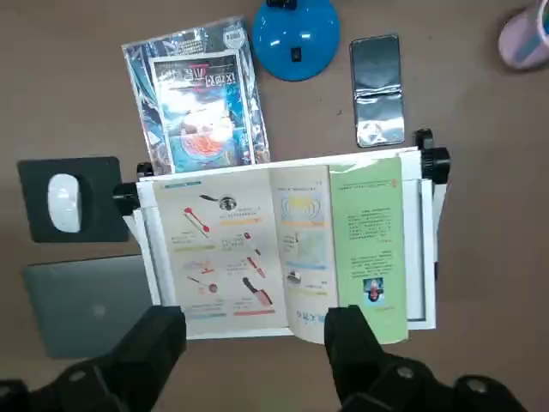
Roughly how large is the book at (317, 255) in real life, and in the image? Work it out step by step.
Physical size ≈ 32.7 cm
Endpoints: (171, 267), (403, 249)
Apparent size = √((403 − 171)² + (267 − 249)²) = 233 px
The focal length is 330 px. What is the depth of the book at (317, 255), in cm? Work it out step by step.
Distance from the camera = focal length × physical size ÷ apparent size = 330 × 32.7 ÷ 233 = 46.3 cm
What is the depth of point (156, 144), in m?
0.584
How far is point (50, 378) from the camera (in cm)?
71.7
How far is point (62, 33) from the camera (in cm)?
56.9
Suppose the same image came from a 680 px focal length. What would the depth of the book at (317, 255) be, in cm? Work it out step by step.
Distance from the camera = focal length × physical size ÷ apparent size = 680 × 32.7 ÷ 233 = 95.4 cm
